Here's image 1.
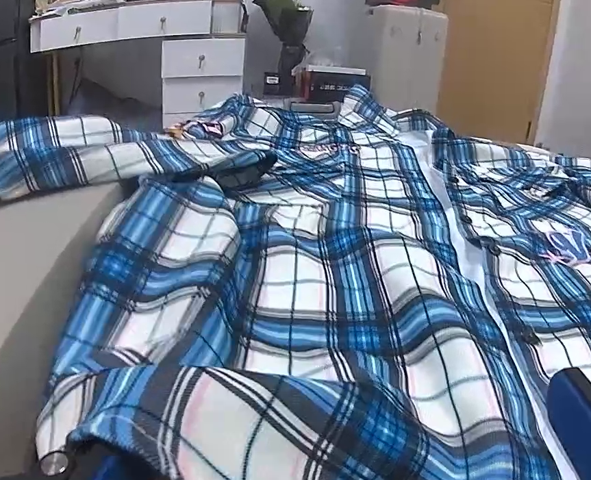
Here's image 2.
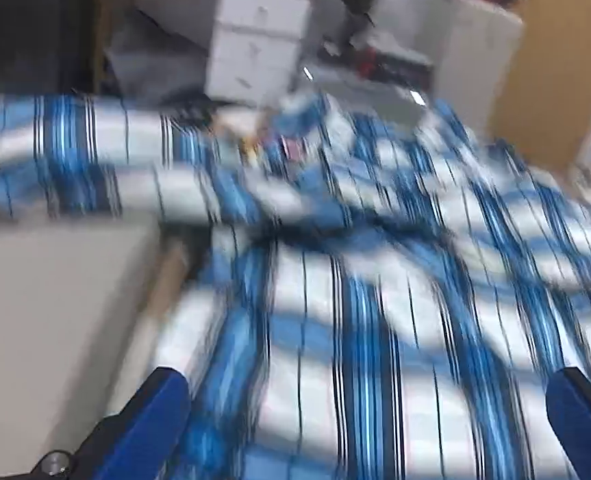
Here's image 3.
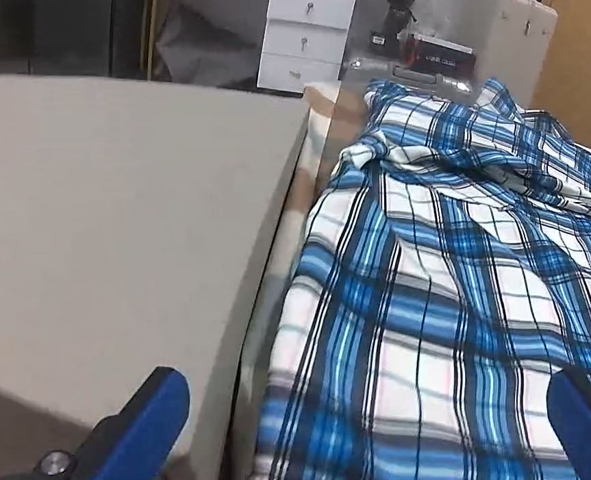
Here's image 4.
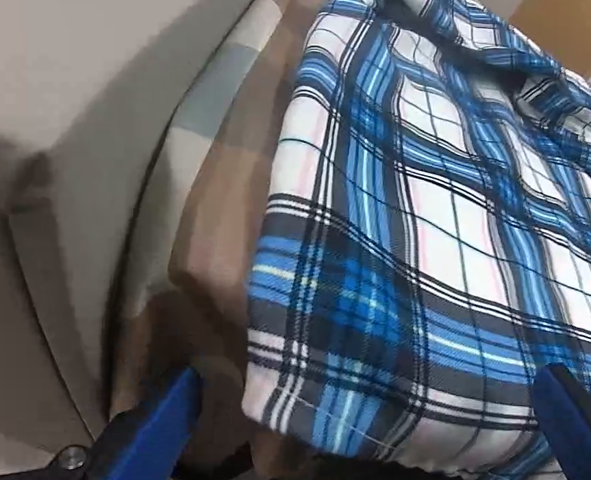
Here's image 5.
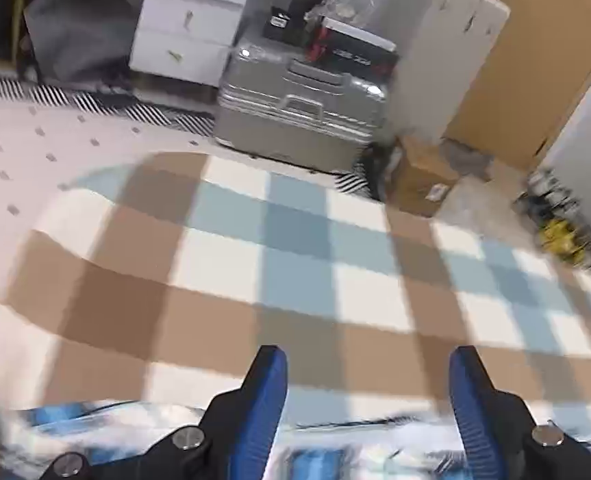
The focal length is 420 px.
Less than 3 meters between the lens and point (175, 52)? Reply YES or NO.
YES
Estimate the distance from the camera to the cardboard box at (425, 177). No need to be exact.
Approximately 1.2 meters.
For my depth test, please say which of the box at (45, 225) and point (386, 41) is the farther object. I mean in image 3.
It would be point (386, 41).
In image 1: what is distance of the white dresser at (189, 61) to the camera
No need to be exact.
About 1.5 meters.
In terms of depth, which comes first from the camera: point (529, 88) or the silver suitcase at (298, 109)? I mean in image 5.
That's the silver suitcase at (298, 109).
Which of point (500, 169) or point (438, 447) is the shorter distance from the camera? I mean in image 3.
Point (438, 447), by the look of it.
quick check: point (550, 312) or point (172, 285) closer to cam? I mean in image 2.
Point (172, 285), it seems.
